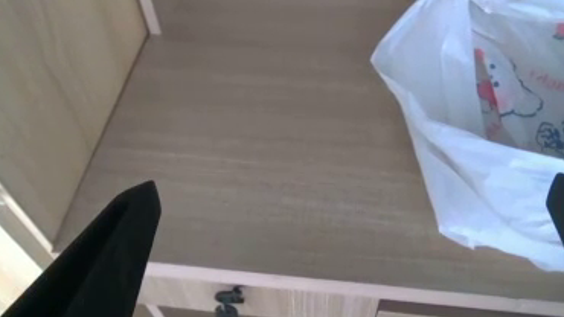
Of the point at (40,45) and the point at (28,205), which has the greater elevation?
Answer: the point at (40,45)
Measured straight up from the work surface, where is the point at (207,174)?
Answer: approx. 0 mm
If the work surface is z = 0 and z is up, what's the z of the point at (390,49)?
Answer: approx. 65 mm
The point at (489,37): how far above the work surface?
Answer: approx. 36 mm
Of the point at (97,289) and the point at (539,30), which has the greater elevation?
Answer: the point at (97,289)
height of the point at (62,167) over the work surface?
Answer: approx. 37 mm
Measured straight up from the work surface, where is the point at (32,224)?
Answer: approx. 42 mm
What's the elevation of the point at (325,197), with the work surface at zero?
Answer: approx. 0 mm
